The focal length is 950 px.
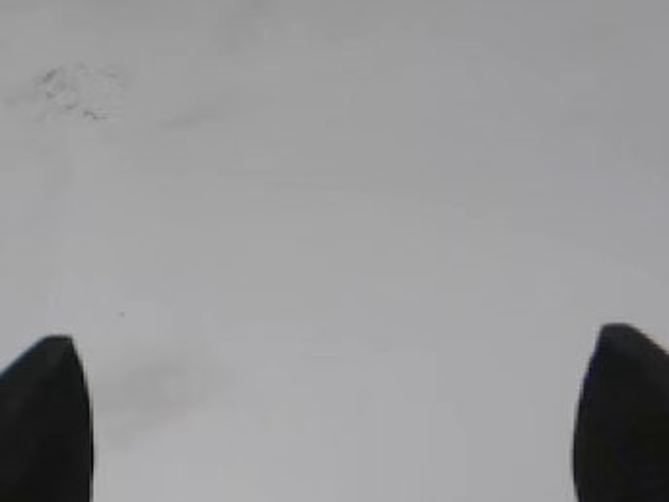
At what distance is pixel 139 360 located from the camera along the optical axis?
15.31 inches

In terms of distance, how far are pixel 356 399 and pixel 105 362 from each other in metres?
0.104

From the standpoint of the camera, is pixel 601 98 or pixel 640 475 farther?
pixel 601 98

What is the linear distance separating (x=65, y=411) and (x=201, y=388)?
10.76 inches

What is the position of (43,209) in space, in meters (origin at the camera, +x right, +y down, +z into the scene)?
(-0.133, -0.019, 0.440)

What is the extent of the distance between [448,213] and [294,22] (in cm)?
15.0

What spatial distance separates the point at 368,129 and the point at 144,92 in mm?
118

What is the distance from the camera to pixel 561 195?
41.4cm

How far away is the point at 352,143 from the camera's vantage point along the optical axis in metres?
0.444

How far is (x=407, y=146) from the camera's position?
44.0 cm

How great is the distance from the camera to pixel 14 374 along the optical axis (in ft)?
0.346

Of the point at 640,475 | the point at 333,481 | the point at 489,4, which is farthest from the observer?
the point at 489,4

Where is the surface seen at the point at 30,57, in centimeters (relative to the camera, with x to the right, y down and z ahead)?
(-16.1, -10.2, 50.4)

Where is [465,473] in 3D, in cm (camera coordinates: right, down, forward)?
(4.7, 8.0, 34.7)

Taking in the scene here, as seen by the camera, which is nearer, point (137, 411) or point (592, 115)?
point (137, 411)

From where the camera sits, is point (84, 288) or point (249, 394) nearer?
point (249, 394)

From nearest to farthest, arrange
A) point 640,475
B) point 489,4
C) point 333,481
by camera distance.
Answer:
1. point 640,475
2. point 333,481
3. point 489,4

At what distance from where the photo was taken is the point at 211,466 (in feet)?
1.181

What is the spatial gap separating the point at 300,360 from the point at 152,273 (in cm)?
8.0

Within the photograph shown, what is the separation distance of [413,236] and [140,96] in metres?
0.164

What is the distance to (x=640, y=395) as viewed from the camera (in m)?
0.102

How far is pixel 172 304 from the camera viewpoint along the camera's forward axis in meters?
0.402

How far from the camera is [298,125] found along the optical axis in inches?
17.88
